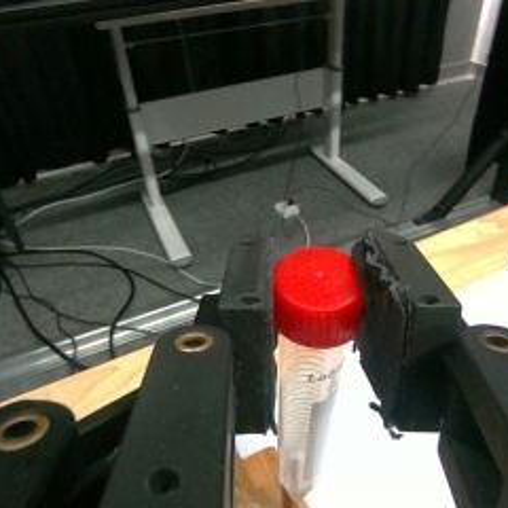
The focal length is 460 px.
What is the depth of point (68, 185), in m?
1.874
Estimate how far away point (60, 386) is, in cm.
38.7
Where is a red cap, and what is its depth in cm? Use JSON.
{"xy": [320, 299], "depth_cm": 8.4}
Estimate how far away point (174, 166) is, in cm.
190.7
